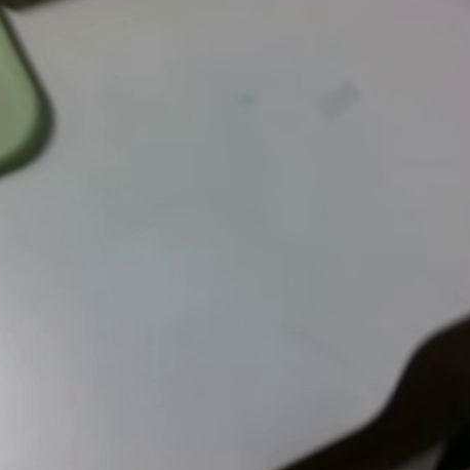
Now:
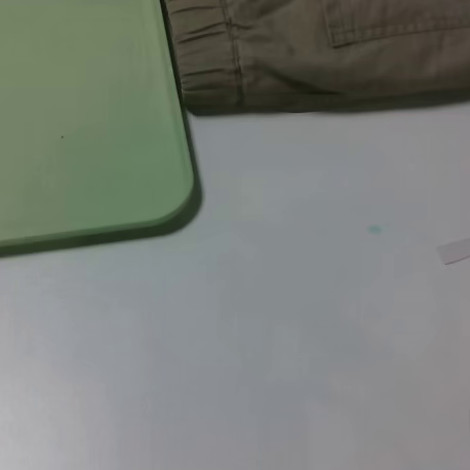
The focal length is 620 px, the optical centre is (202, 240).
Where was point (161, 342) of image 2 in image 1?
[60, 285]
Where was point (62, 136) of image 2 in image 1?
out of view
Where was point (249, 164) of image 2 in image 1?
[95, 52]
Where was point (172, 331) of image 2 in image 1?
[69, 270]
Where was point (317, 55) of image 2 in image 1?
out of view
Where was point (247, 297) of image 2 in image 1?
[137, 206]
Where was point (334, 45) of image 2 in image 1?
out of view
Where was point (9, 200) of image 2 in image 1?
out of view
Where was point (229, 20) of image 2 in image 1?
out of view
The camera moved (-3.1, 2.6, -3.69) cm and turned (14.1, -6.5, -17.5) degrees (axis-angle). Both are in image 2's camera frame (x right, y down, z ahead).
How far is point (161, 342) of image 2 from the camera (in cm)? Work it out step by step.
In image 1: (60, 285)
Lens distortion: small
Corrected for the turn = (60, 285) rotated by (-14.1, 6.5, 17.5) degrees = (97, 403)
Shift in x = 97 - 161 = -64 px
Pixels from centre = 97 - 202 = -105 px
Depth = (focal length · move right - pixels from centre · move ahead) / shift = (620 · (-3.1) - (-105) · (-3.69)) / (-64) = (-1922 - 387.45) / (-64) = -2309.45 / (-64) = 36.1 cm
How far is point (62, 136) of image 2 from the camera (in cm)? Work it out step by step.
In image 1: out of view, so can't triangulate
Depth by eye ≈ 43.1 cm
